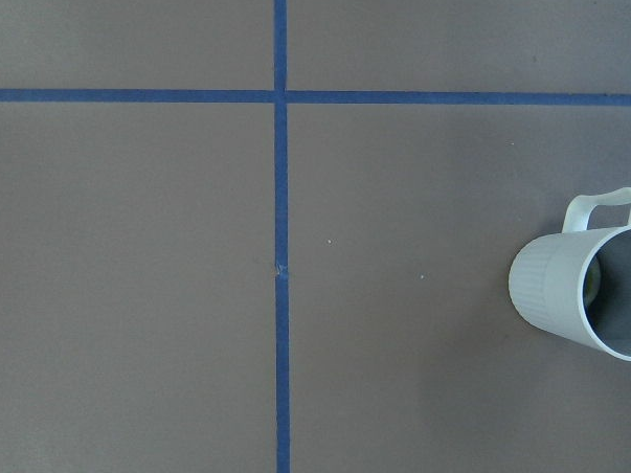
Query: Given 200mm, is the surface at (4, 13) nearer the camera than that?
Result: No
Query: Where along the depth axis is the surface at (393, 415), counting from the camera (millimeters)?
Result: 375mm
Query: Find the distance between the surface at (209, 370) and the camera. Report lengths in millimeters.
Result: 365mm
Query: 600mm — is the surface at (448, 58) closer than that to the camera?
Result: Yes
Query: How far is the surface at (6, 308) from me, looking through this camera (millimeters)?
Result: 355mm
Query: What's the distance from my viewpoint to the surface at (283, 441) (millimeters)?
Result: 368mm
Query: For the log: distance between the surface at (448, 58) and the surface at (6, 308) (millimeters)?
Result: 387mm
